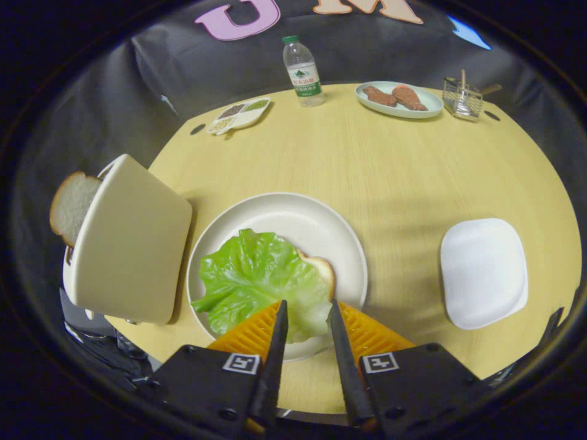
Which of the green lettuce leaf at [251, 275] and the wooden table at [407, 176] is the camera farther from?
The wooden table.

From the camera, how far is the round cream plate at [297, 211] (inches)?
10 in.

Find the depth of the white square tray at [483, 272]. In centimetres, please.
14 cm.

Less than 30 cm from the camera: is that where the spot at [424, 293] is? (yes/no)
Yes.

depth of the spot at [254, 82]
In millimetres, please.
585 mm.

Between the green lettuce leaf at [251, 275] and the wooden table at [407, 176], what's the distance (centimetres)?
25 cm.

